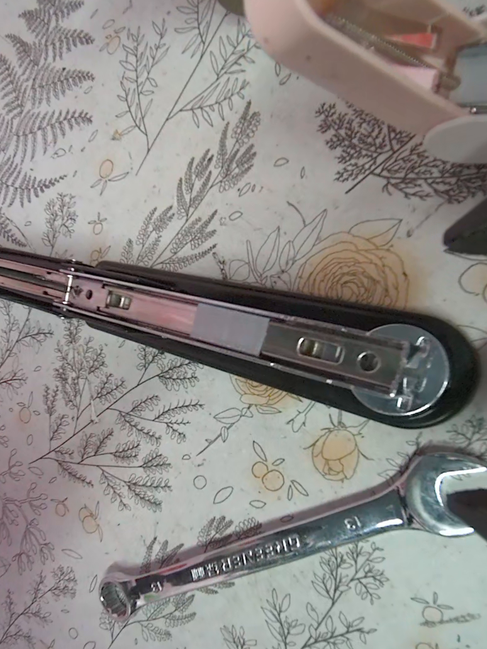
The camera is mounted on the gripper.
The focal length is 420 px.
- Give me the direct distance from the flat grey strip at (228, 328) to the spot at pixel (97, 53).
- My estimate is 6.4 in.
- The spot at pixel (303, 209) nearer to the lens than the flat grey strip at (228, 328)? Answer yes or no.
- No
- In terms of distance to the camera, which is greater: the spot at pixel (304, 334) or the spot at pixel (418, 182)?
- Looks like the spot at pixel (418, 182).
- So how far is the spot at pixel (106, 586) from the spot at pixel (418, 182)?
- I get 8.0 in.
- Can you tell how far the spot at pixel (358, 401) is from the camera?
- The spot at pixel (358, 401) sits about 5.5 in away.
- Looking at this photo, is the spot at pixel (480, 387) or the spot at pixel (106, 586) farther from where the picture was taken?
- The spot at pixel (106, 586) is the more distant one.
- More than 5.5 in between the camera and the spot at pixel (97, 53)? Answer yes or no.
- Yes
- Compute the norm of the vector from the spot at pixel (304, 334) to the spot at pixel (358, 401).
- Around 1.3 in, point to point.
